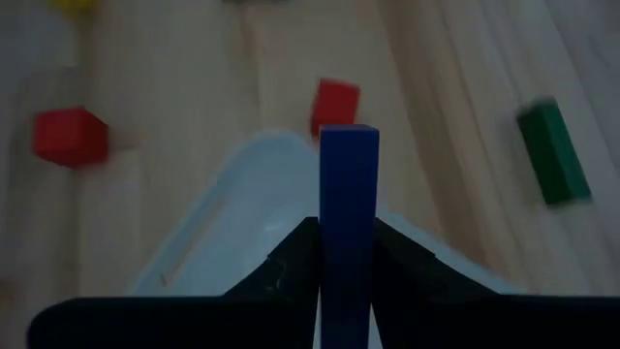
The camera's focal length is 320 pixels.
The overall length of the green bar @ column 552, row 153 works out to 7.2 centimetres.
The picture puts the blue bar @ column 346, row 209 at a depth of 8.0 centimetres.
